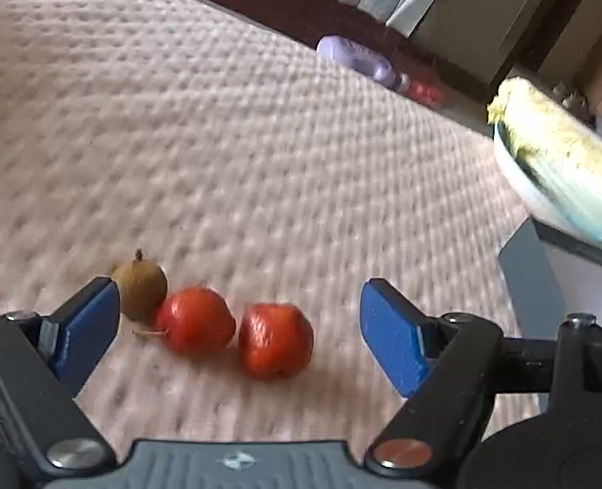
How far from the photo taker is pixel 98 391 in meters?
0.204

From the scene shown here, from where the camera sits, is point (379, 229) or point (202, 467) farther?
point (379, 229)

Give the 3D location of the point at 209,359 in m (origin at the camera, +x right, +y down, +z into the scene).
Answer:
(-0.040, 0.052, 0.240)

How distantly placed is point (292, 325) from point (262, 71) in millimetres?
281

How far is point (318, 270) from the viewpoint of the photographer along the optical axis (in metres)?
0.315

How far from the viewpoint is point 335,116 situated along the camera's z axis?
1.498 feet

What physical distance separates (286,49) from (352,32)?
1.325m

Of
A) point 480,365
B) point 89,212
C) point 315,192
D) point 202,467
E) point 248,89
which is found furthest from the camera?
point 248,89

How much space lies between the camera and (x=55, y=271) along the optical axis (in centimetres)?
23.0

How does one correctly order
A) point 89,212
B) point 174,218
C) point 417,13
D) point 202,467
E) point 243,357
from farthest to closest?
point 417,13
point 174,218
point 89,212
point 243,357
point 202,467

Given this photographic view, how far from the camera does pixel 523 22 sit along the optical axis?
2013mm

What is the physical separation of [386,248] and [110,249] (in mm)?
181

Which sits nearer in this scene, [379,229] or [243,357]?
[243,357]

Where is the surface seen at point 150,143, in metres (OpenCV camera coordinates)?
(-0.091, -0.060, 0.322)

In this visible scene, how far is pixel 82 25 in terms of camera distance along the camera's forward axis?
0.375m

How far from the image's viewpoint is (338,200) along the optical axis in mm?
374

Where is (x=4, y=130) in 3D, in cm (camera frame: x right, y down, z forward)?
(-16.4, -5.9, 26.9)

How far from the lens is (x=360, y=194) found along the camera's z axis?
0.390 metres

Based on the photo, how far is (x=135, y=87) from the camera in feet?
1.164

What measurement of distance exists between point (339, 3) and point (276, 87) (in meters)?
1.387

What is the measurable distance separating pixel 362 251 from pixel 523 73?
10.481ft

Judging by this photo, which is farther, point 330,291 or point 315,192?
point 315,192

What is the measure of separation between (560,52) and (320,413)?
12.077ft
